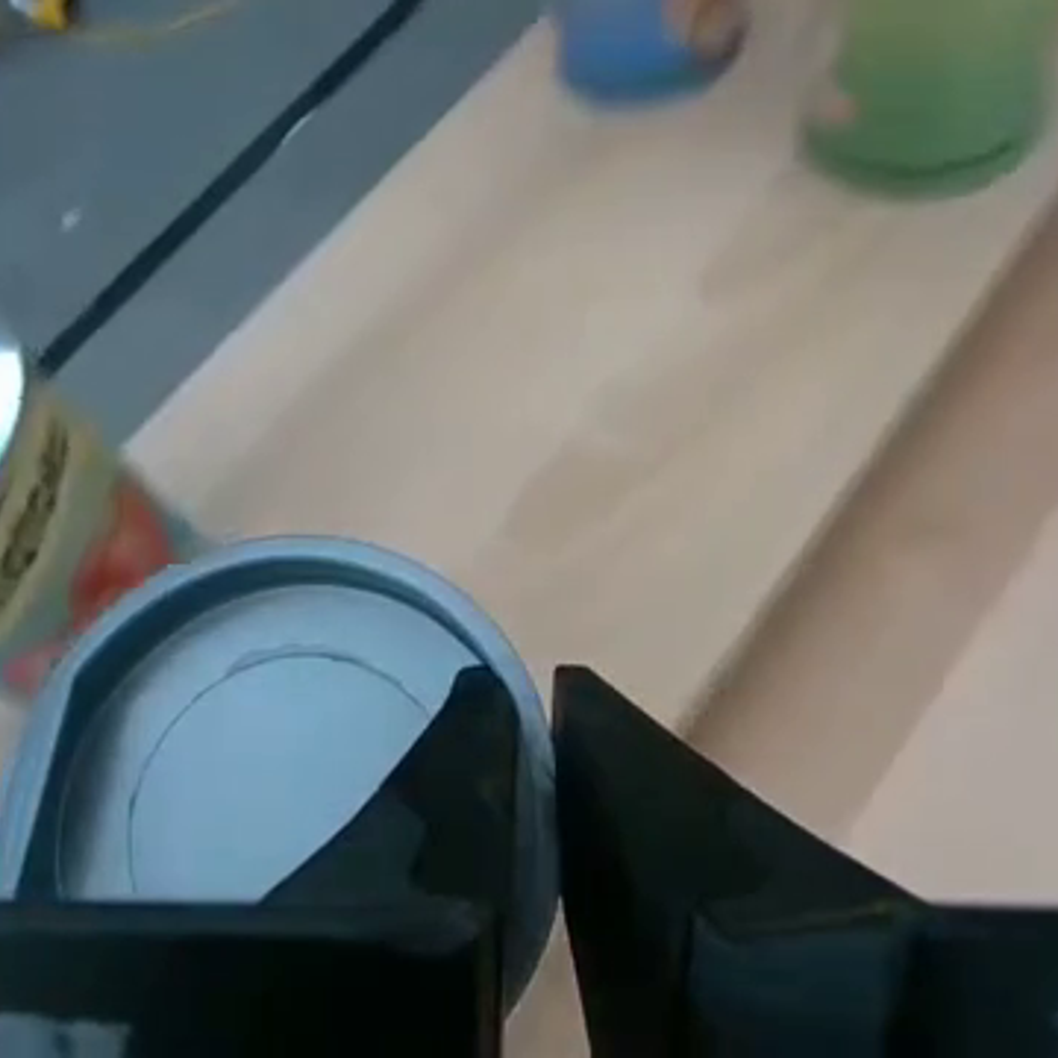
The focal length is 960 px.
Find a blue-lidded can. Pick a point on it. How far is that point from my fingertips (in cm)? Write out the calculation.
Where the fingertips would meet: at (523, 706), depth ~ 11.0 cm
Blue-lidded can: at (645, 48), depth ~ 30.4 cm
Forward = object depth - fingertip depth = 30.4 - 11.0 = 19.4 cm
Right of the fingertips ~ 5.7 cm
Down from the fingertips ~ -17.7 cm
Straight-line distance = sqrt(forward**2 + right**2 + down**2) = sqrt(19.4**2 + 5.7**2 + (-17.7)**2) = 26.9 cm
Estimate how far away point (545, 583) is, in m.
0.248
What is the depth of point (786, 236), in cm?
28.1
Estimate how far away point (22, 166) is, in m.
2.059
